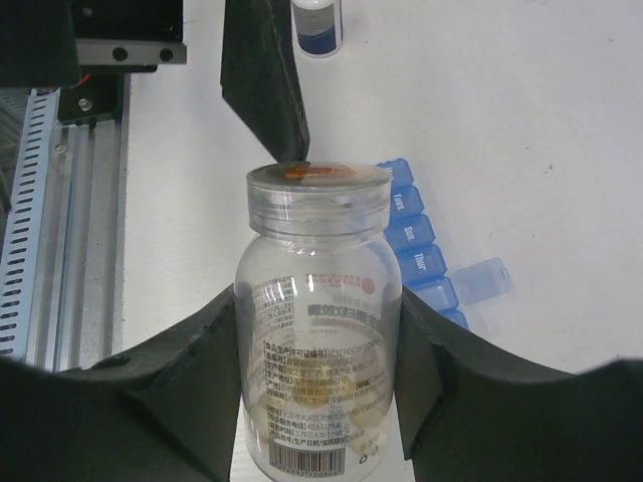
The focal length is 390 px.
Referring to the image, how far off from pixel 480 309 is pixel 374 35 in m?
0.321

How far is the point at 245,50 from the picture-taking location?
0.517ft

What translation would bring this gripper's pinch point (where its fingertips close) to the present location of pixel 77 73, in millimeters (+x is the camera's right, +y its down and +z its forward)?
(-98, -87, 8)

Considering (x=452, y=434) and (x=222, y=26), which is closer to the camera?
(x=452, y=434)

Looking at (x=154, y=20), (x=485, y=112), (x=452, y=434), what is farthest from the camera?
(x=485, y=112)

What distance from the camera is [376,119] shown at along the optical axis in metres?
0.398

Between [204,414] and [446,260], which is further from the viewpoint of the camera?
[446,260]

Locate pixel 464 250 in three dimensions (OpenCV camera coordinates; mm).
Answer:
(124, 6, 342)

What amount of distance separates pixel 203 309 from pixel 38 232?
1.227ft

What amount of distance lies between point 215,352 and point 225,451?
32 millimetres

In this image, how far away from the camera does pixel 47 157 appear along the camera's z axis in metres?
0.421

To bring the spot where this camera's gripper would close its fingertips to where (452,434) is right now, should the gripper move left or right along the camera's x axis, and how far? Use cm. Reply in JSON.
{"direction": "right", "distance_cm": 2.6}

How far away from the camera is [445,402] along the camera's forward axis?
0.079 metres

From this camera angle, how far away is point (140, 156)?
40.7cm

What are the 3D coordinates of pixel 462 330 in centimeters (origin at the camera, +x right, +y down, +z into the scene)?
(3.4, 2.2, 9.6)

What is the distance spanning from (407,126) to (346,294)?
330 millimetres

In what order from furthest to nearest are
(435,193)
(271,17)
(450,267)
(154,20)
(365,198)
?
1. (435,193)
2. (450,267)
3. (154,20)
4. (271,17)
5. (365,198)

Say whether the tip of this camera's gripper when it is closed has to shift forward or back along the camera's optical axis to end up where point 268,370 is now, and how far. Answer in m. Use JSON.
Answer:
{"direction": "back", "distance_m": 0.043}

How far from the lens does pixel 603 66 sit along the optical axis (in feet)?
1.308

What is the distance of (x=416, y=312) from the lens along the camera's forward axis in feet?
0.359

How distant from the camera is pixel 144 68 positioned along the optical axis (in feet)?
0.604

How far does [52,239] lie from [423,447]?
41.4cm

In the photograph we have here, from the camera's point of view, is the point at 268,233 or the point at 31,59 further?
the point at 31,59

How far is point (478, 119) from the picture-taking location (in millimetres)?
388

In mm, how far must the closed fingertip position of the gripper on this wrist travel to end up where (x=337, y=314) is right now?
50

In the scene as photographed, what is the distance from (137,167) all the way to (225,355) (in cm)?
35.7

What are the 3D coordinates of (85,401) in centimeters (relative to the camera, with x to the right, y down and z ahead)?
(-2.8, 1.9, 4.6)
